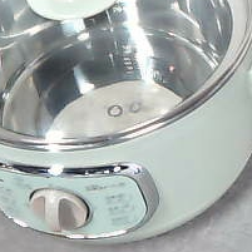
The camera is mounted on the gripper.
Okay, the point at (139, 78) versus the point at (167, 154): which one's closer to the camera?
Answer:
the point at (167, 154)
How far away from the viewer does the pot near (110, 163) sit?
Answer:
around 0.345 m
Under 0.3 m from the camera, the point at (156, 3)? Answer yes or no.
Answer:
no
